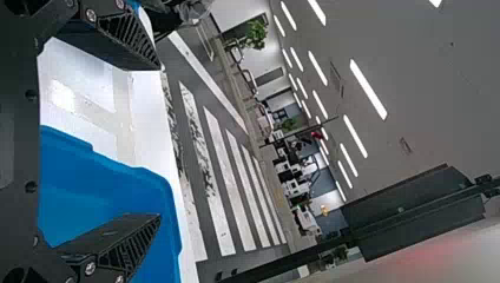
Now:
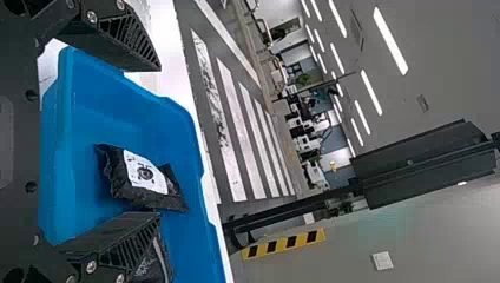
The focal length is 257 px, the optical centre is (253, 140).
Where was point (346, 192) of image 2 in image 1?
[339, 244]
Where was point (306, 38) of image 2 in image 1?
[289, 86]
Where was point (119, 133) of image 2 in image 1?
[86, 211]
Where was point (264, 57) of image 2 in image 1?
[250, 104]
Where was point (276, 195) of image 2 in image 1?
[267, 244]
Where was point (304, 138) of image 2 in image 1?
[293, 182]
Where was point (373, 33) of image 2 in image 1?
[351, 81]
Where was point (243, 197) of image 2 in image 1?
[231, 250]
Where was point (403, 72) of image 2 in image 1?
[383, 117]
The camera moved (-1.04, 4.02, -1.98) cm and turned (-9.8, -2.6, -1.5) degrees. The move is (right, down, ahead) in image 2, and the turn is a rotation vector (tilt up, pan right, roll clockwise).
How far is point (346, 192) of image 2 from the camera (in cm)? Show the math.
Same point in image 1: (339, 244)
Lens distortion: small
Corrected for the turn = (339, 244) rotated by (9.8, 2.6, 1.5) degrees = (345, 199)
Parallax in y = 199 - 192 = 7 px, too small to triangulate
Estimated depth ≈ 152.4 cm
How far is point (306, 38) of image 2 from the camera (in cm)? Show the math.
Same point in image 1: (289, 86)
Lens distortion: small
Corrected for the turn = (289, 86) rotated by (9.8, 2.6, 1.5) degrees = (305, 38)
Parallax in x = 305 - 306 = -1 px, too small to triangulate
Estimated depth ≈ 753.7 cm
